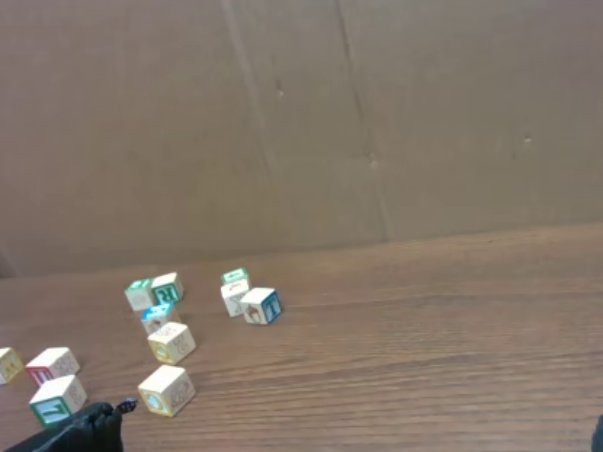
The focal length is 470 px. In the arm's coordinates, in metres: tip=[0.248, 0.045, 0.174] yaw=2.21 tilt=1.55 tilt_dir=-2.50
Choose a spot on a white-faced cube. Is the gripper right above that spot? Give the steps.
White-faced cube: pixel (58, 398)
Going straight down, the gripper lands: below the image
Error right in the image ~ -0.320 m
Error up in the image ~ 0.253 m
Image right, in the arm's axes = (cos(yaw), sin(yaw)) = (cos(2.21), sin(2.21)) = (-0.597, 0.803)
Image up, in the arm's axes = (-sin(yaw), cos(yaw)) = (-0.803, -0.597)
Move = error right * image right + error up * image up = -0.320 * (-0.597, 0.803) + 0.253 * (-0.803, -0.597) = (-0.012, -0.408) m
Target = tip + move = (0.248, 0.045) + (-0.012, -0.408) = (0.236, -0.363) m
Distance to move = sqrt((-0.012)**2 + (-0.408)**2) = 0.408 m
Lined up (within 0.02 m)? 0.408 >= 0.02, so no
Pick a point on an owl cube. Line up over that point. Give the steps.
Owl cube: pixel (167, 390)
Going straight down, the gripper lands: below the image
Error right in the image ~ -0.211 m
Error up in the image ~ 0.241 m
Image right, in the arm's axes = (cos(yaw), sin(yaw)) = (cos(2.21), sin(2.21)) = (-0.597, 0.803)
Image up, in the arm's axes = (-sin(yaw), cos(yaw)) = (-0.803, -0.597)
Move = error right * image right + error up * image up = -0.211 * (-0.597, 0.803) + 0.241 * (-0.803, -0.597) = (-0.068, -0.313) m
Target = tip + move = (0.248, 0.045) + (-0.068, -0.313) = (0.180, -0.268) m
Distance to move = sqrt((-0.068)**2 + (-0.313)**2) = 0.320 m
Lined up already (within 0.02 m)? 0.320 >= 0.02, so no
